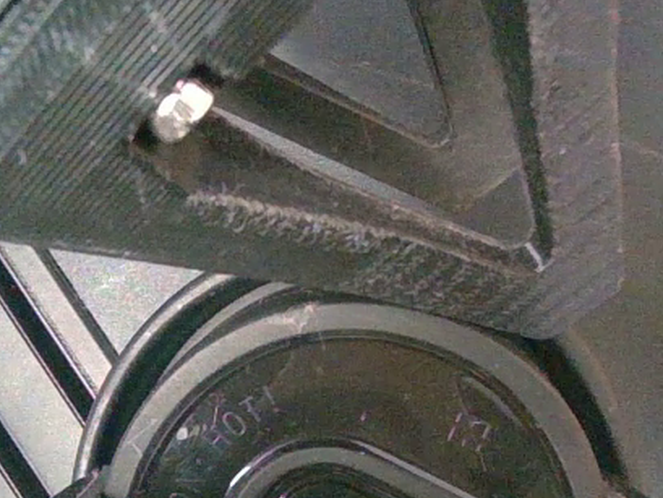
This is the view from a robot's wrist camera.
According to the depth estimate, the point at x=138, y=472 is 3.2 inches from the camera.
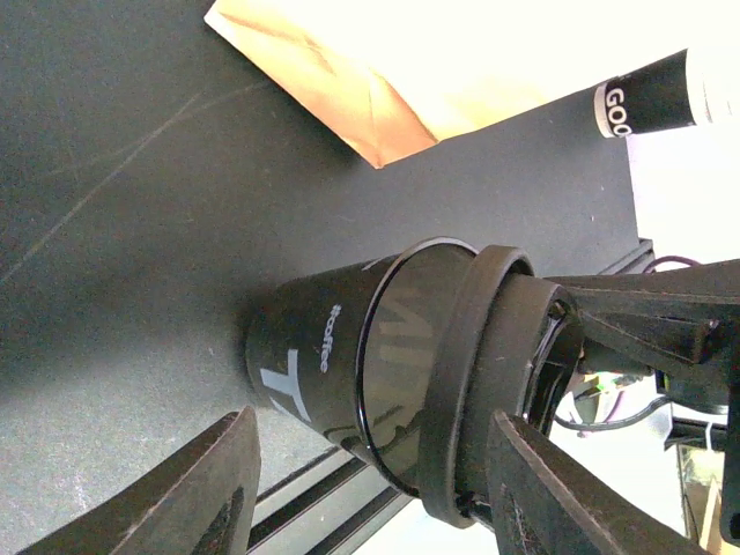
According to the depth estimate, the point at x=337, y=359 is 5.3 inches from the camera.
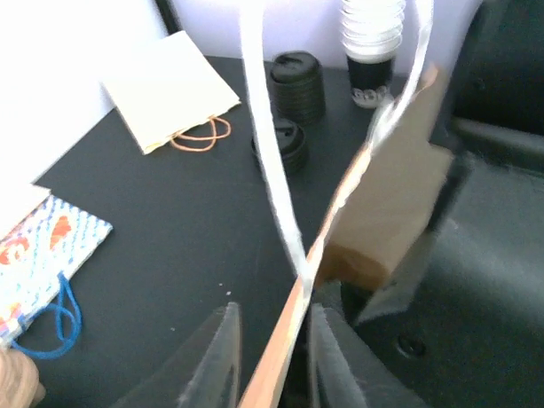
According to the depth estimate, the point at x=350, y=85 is 23.8 inches from the camera.
